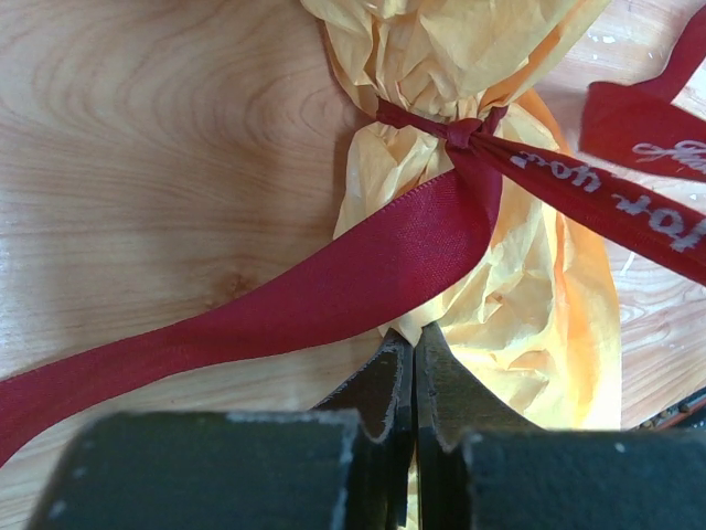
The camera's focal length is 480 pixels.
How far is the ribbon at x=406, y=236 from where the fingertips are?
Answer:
39 millimeters
